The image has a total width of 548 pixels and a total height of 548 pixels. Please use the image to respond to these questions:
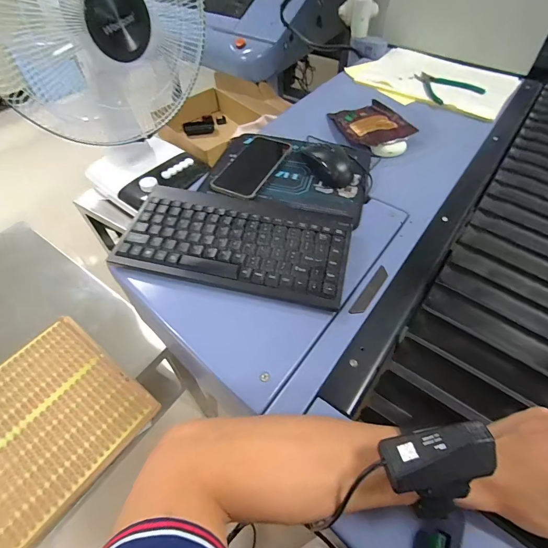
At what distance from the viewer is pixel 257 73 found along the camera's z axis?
136.6cm

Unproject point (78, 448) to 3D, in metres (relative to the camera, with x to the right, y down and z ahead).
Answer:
(-0.327, 0.293, 0.542)

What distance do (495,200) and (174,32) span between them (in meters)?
0.750

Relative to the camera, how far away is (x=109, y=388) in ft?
1.963

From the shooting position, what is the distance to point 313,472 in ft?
0.798

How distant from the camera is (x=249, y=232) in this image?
42.8cm

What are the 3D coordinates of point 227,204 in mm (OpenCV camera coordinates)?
(-66, -98, 459)

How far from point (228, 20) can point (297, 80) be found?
3.857ft

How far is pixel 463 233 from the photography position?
0.463 metres

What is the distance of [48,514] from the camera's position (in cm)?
48.6

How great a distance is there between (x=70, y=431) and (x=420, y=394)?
0.569m

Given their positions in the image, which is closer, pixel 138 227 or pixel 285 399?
pixel 285 399

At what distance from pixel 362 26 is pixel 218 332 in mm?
861

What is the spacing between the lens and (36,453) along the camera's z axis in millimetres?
539

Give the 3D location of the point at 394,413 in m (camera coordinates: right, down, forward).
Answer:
(0.126, 0.146, 0.339)

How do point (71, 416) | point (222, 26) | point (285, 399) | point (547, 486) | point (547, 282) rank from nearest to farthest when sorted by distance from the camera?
point (547, 486) → point (285, 399) → point (547, 282) → point (71, 416) → point (222, 26)

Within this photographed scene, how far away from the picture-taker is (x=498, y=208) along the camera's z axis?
19.24 inches

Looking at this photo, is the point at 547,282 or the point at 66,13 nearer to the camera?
the point at 547,282

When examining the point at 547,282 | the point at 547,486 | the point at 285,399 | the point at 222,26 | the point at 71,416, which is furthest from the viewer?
the point at 222,26

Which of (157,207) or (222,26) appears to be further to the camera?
(222,26)

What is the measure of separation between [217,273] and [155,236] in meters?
0.105

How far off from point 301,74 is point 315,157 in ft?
6.860

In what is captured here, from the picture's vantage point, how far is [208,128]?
44.25 inches
